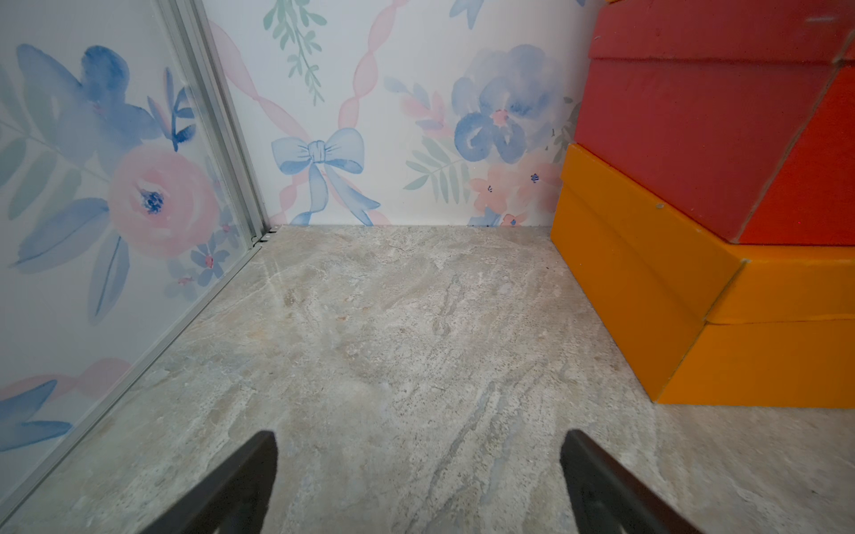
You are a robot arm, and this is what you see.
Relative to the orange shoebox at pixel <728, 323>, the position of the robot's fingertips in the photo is lower.
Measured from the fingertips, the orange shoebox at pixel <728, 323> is 7.7 inches away.
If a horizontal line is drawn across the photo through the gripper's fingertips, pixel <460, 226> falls above it.
